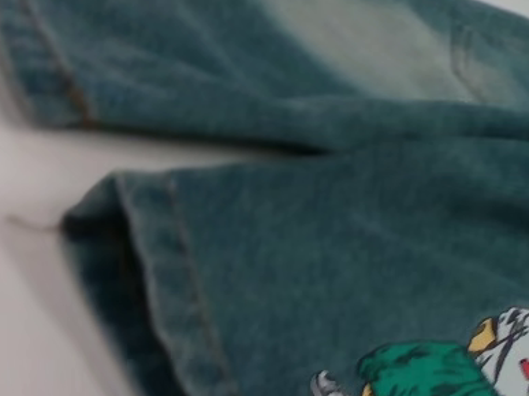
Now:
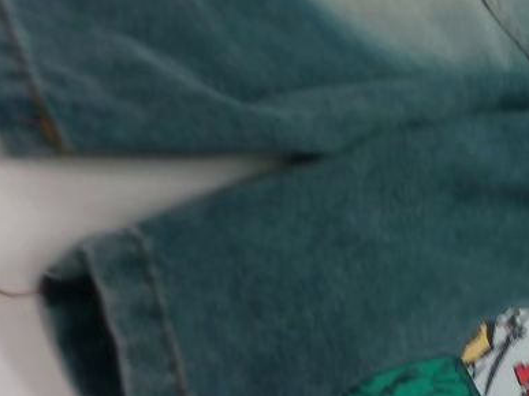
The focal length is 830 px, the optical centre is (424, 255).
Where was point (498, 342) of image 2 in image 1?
[502, 336]
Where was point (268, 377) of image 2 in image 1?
[288, 334]
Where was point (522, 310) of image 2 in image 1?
[523, 310]
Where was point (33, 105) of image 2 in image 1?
[60, 78]
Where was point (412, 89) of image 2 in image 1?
[406, 105]
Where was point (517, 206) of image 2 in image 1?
[505, 228]
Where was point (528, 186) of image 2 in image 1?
[515, 204]
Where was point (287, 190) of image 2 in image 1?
[297, 178]
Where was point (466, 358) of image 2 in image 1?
[473, 348]
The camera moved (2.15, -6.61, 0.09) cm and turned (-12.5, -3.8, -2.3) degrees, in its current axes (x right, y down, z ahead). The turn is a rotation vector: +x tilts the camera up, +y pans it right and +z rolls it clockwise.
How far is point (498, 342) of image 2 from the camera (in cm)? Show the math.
In image 1: (502, 336)
Lens distortion: small
Corrected for the turn = (502, 336) rotated by (12.5, 3.8, 2.3) degrees = (559, 158)
Shift in y = 158 - 342 = -184 px
Pixels from centre = 158 - 255 = -97 px
Depth = (focal length * move down - pixels from centre * move ahead) / shift = (830 * (-6.61) - (-97) * 0.09) / (-184) = (-5486.3 - (-8.73)) / (-184) = -5477.57 / (-184) = 29.8 cm
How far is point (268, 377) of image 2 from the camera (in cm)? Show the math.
In image 1: (288, 334)
Lens distortion: small
Corrected for the turn = (288, 334) rotated by (12.5, 3.8, 2.3) degrees = (344, 148)
Shift in y = 148 - 377 = -229 px
Pixels from centre = 148 - 255 = -107 px
Depth = (focal length * move down - pixels from centre * move ahead) / shift = (830 * (-6.61) - (-107) * 0.09) / (-229) = (-5486.3 - (-9.63)) / (-229) = -5476.67 / (-229) = 23.9 cm
